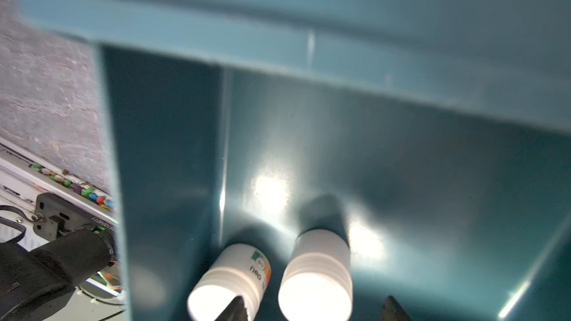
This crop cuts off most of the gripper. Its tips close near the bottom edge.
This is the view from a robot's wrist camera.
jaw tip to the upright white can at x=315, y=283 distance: 0.01 meters
